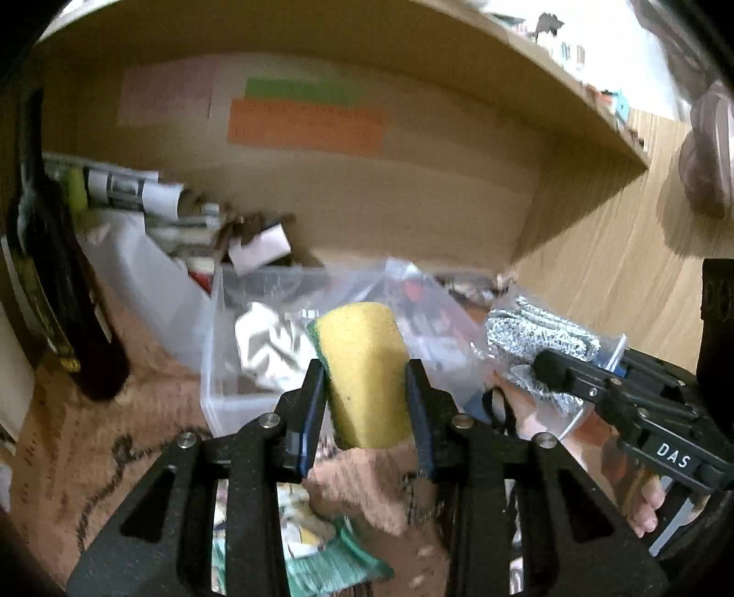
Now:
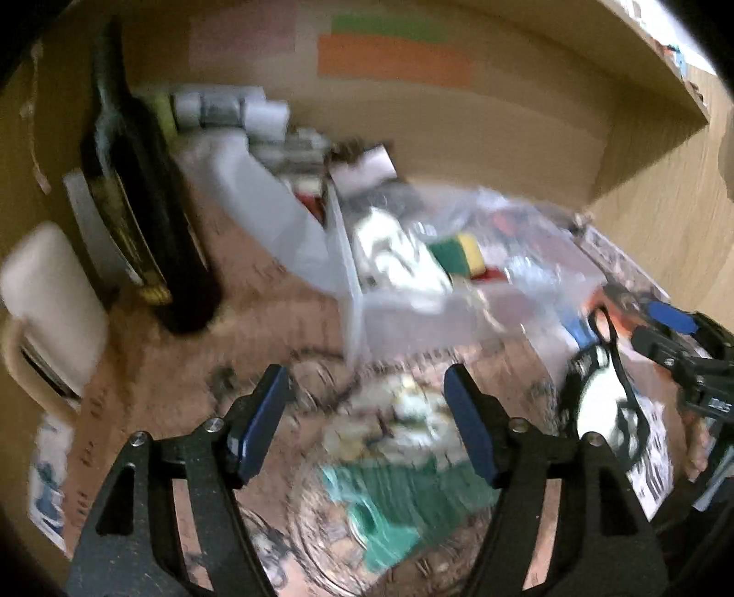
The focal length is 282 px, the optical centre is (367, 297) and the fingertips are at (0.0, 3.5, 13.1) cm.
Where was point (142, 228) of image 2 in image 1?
[54, 306]
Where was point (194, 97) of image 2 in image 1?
[103, 171]
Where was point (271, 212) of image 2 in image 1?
[163, 295]
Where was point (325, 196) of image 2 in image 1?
[213, 282]
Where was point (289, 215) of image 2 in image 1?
[181, 297]
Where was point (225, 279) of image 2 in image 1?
[127, 353]
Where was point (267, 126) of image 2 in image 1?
[162, 207]
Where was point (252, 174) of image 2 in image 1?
[148, 255]
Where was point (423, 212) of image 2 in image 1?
[319, 288]
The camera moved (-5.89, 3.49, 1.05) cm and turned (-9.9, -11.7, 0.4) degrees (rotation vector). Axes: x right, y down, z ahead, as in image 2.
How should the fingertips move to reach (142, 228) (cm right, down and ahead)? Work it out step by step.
Match in image 1: (54, 306)
Lens distortion: too large to triangulate
Depth ≈ 15.1 cm
Right of the camera ≈ -16.2 cm
Down from the camera ≈ -5.0 cm
From the fingertips = (right, down, depth) - fingertips = (-16.2, -5.0, 15.1) - (0.0, 3.5, 13.1) = (-16.2, -8.5, 2.0) cm
Between the fingers? no
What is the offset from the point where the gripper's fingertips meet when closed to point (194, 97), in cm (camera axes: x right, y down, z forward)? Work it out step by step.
Match in image 1: (103, 171)
Lens distortion: too large to triangulate
Depth ≈ 16.6 cm
Right of the camera ≈ -15.3 cm
Down from the camera ≈ -17.7 cm
From the fingertips = (right, down, depth) - fingertips = (-15.3, -17.7, 16.6) - (0.0, 3.5, 13.1) = (-15.3, -21.2, 3.5) cm
Between the fingers? no
